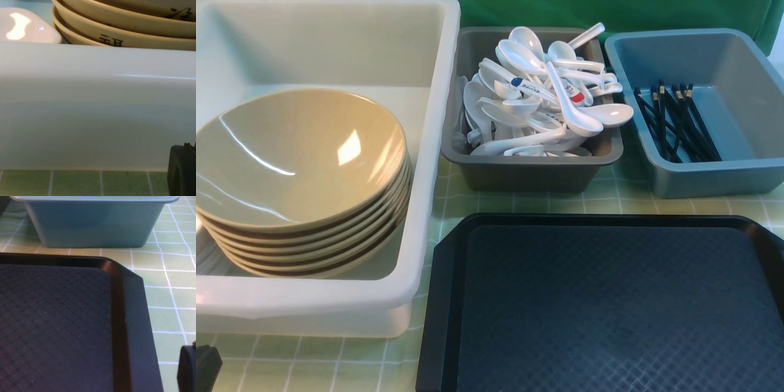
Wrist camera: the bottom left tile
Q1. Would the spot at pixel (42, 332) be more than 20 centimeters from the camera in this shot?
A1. yes

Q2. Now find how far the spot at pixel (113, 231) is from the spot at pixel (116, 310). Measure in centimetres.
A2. roughly 13.9 centimeters

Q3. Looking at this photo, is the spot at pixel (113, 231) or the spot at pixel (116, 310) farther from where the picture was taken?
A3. the spot at pixel (113, 231)

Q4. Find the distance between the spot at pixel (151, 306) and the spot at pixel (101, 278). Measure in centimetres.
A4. roughly 8.1 centimeters

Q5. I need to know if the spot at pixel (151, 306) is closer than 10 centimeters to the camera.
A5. no

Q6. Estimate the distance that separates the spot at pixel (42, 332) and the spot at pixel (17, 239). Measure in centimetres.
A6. roughly 20.6 centimeters

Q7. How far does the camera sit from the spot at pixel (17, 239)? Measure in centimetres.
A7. roughly 41.0 centimeters

